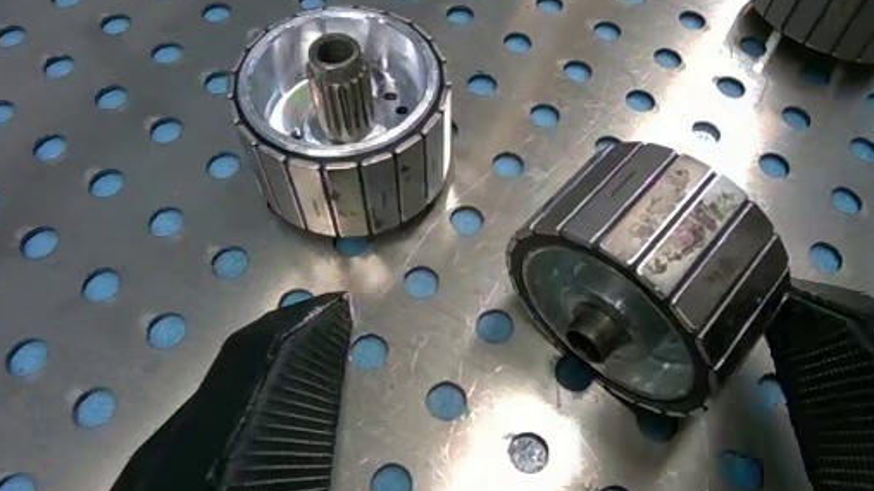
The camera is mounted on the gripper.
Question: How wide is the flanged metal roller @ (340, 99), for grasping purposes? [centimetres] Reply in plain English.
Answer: The span of the flanged metal roller @ (340, 99) from edge to edge is 3.3 centimetres.

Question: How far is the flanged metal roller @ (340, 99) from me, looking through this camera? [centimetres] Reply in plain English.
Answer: The flanged metal roller @ (340, 99) has a depth from the camera of 10.4 centimetres.

